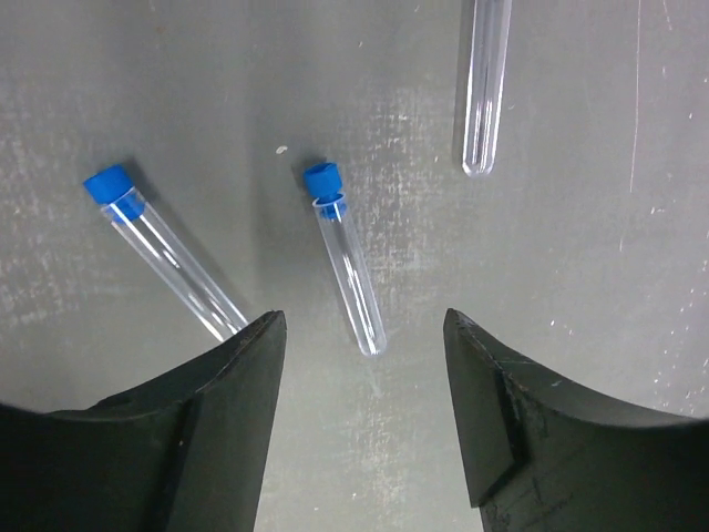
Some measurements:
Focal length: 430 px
From where the picture was taken, the spot at pixel (639,135) is about 205 millimetres away.
In this image, the depth of the spot at pixel (468,160) is roughly 181 millimetres.
The extra depth of the spot at pixel (561,338) over the spot at pixel (541,437) is 173 millimetres.
Taking depth into account, the spot at pixel (532,409) and the spot at pixel (639,135) are 192 millimetres apart.
The spot at pixel (310,60) is at a depth of 150 millimetres.
From the viewpoint of this photo, the spot at pixel (532,409) is 70 millimetres away.
In camera coordinates, the spot at pixel (151,399) has a depth of 75 millimetres.
